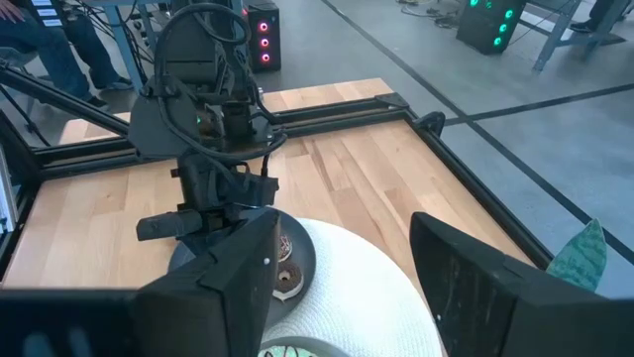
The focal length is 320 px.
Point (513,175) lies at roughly 6.0 ft from the camera.
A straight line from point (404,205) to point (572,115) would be 8.2 ft long.
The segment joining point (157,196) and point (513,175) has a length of 6.2 ft.
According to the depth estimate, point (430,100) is 7.9 ft from the camera.
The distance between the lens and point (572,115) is 7.6 ft.
